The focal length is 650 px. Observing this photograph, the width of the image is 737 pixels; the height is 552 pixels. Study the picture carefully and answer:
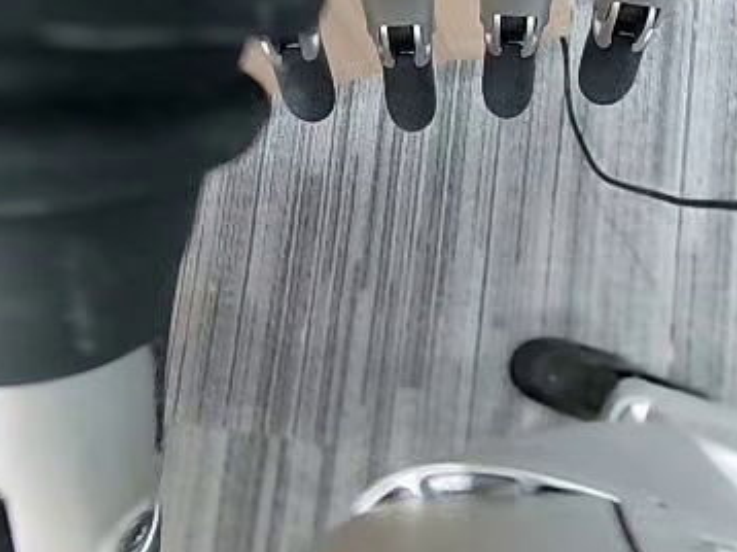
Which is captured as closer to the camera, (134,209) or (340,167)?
(134,209)

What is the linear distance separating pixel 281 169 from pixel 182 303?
0.623 ft

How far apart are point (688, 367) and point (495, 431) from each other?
0.18 metres

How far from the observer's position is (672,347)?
1.934 feet

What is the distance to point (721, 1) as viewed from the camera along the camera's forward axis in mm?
613

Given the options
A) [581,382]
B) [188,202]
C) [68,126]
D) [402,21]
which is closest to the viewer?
[68,126]

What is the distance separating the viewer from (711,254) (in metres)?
0.59

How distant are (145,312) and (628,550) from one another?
0.412 feet

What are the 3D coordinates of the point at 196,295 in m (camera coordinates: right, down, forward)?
(-0.195, 0.022, 0.747)

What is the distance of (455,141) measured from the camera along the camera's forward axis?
67.8 cm

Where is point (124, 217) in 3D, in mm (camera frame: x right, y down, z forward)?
(-21, -5, 56)

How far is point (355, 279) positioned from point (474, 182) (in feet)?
0.53

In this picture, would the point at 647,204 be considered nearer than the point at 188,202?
No

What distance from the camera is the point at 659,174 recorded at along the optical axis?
611 mm

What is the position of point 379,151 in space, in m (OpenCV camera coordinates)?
(0.012, -0.135, 0.702)

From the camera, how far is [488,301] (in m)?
0.65

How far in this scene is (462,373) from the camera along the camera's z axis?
0.64 meters

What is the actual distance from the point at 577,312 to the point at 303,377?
287 millimetres

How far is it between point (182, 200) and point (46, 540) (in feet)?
0.14

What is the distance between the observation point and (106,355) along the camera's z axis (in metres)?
0.07

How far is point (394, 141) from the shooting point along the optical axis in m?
0.70

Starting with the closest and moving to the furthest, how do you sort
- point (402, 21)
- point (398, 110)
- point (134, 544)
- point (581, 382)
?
point (134, 544) → point (402, 21) → point (398, 110) → point (581, 382)

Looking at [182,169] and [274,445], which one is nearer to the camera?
[182,169]
